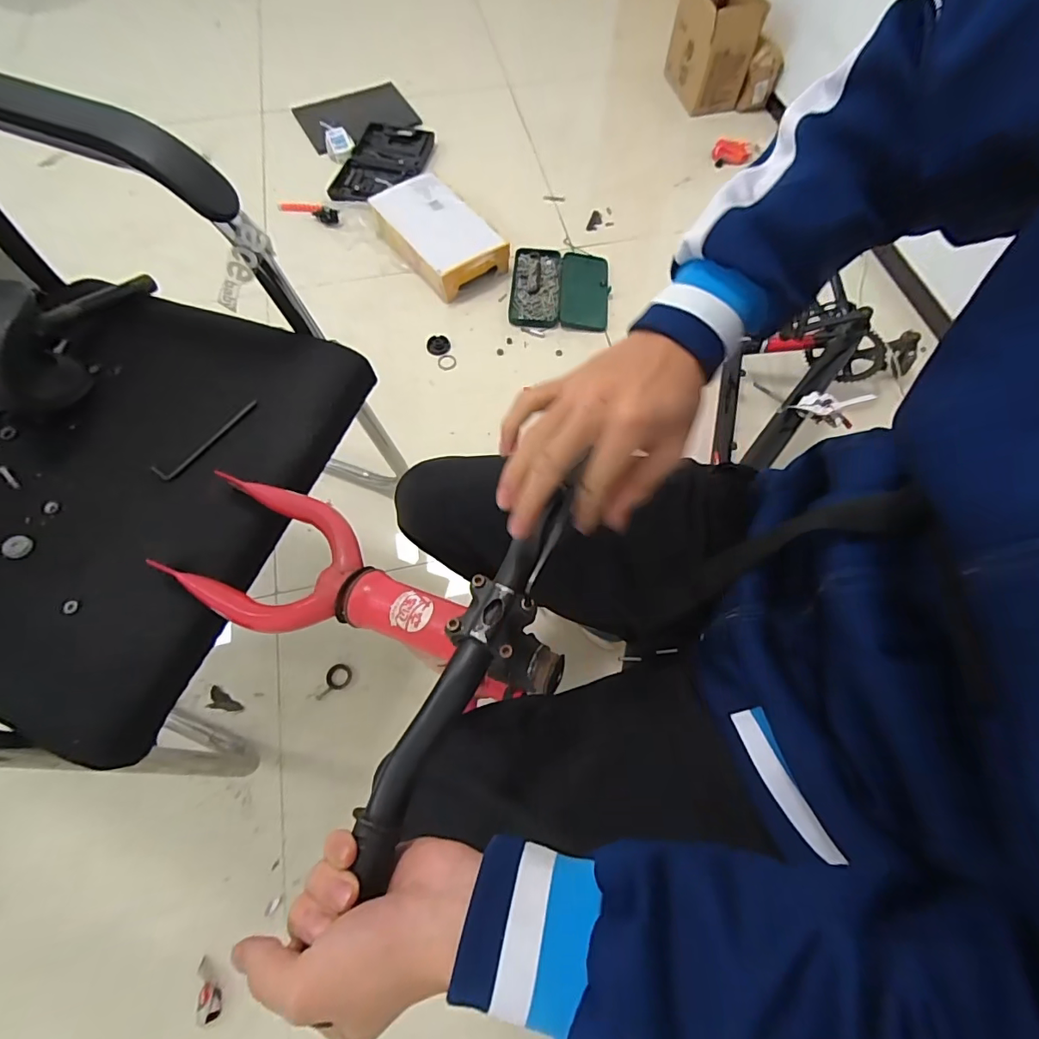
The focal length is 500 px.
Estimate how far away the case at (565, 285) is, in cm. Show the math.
Edges: (510, 290), (610, 290)
Real size ≈ 25.5 cm
Apparent size = 610 - 510 = 100 px
Depth = focal length * real size / apparent size = 500 * 25.5 / 100 = 127.5 cm
